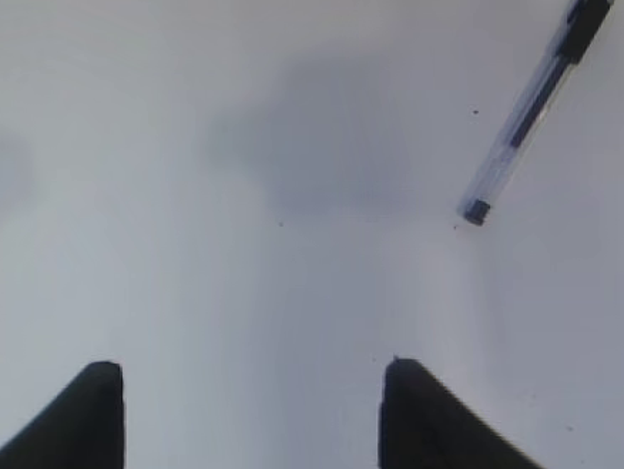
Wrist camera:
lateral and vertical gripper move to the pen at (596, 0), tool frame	right by 15 centimetres and up by 5 centimetres
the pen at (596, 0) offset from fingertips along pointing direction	22 centimetres
